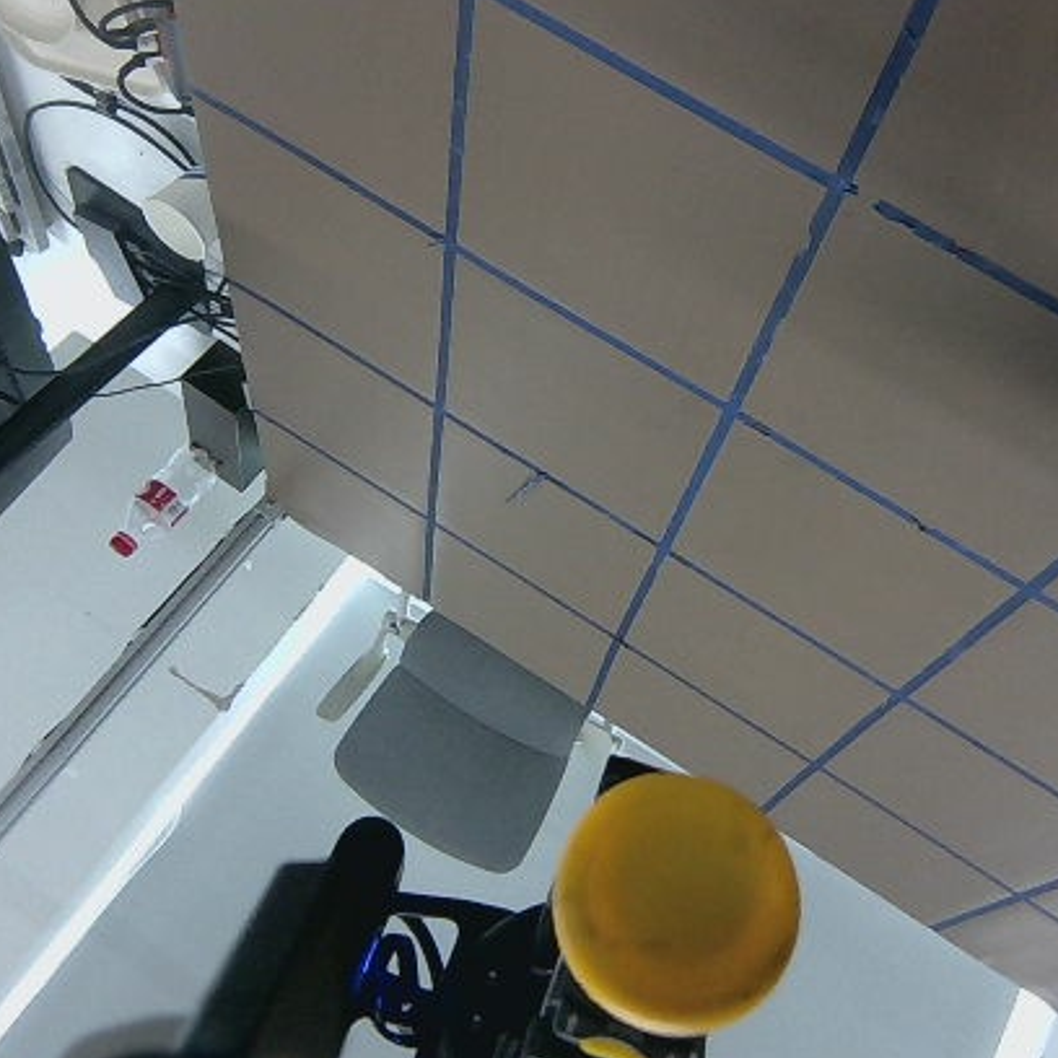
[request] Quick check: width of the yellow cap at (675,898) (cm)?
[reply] 4.3cm
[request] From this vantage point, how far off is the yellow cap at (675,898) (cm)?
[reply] 21.6cm
